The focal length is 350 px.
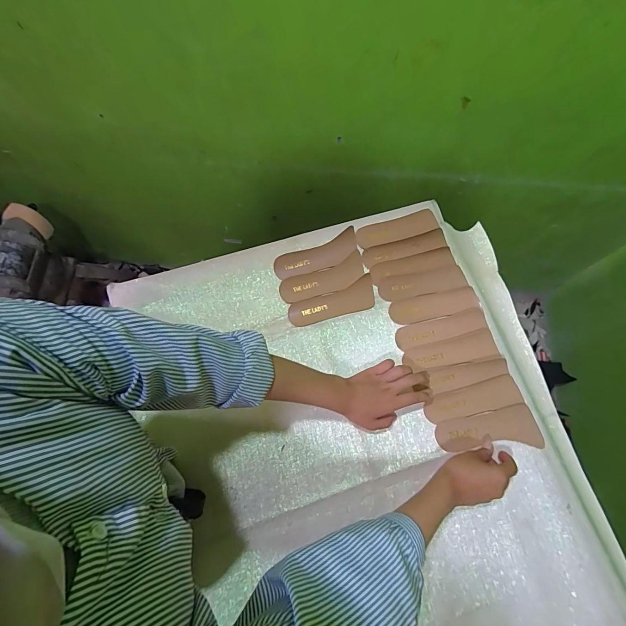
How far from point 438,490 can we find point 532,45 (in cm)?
67.1

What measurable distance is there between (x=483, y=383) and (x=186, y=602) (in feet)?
1.566

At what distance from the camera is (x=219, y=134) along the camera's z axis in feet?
2.645

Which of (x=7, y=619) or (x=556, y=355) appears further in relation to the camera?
(x=556, y=355)

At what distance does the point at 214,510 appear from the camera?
498 millimetres

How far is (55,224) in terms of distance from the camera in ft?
3.627

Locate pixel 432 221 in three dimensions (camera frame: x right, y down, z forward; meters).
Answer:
(0.209, -0.160, 0.612)

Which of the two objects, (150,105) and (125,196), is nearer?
(150,105)

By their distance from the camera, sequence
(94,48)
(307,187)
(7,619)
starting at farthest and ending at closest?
(307,187) > (94,48) > (7,619)

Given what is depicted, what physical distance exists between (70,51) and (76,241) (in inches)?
27.14

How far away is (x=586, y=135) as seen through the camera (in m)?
0.684

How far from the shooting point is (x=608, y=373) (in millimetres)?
1030

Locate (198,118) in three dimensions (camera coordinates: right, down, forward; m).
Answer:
(-0.253, -0.430, 0.772)

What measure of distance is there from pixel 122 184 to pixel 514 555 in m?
1.167

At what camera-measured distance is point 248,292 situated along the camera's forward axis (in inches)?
24.02

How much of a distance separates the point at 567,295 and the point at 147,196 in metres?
1.387

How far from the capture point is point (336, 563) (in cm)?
32.3

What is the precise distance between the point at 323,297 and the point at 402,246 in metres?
0.166

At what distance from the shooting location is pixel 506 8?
497 millimetres

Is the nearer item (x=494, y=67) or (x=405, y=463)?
(x=405, y=463)

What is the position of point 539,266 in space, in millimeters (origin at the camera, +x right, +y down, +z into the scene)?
(749, -154, 1155)

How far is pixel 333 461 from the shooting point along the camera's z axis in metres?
0.522

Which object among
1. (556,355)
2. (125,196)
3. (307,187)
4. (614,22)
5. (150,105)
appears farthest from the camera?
(556,355)
